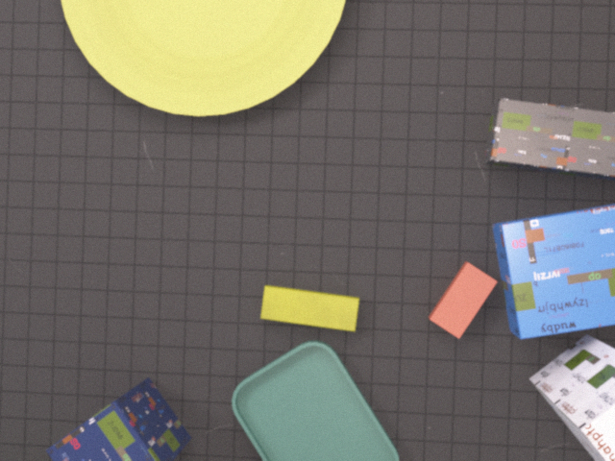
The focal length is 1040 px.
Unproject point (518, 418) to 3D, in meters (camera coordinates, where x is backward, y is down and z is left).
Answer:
(-0.894, 0.160, -0.179)

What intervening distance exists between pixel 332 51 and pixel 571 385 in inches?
13.49

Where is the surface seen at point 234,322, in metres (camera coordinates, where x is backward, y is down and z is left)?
(-0.908, 0.080, 0.063)

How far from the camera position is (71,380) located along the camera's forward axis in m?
0.917

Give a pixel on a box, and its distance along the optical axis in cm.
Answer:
[568,140], 83.9 cm

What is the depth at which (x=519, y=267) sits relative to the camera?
830 mm

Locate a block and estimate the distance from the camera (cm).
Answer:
(462, 300), 87.6 cm

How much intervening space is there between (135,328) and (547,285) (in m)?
0.353

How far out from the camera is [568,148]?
839 mm

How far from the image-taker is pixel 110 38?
35.36 inches

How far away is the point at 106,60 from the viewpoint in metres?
0.892

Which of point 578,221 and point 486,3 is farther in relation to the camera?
point 486,3

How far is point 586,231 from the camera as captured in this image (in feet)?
2.712

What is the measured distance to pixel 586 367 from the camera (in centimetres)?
79.8

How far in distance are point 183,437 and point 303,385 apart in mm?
112

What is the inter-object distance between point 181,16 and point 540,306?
391mm

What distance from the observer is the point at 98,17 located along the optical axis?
89.8cm
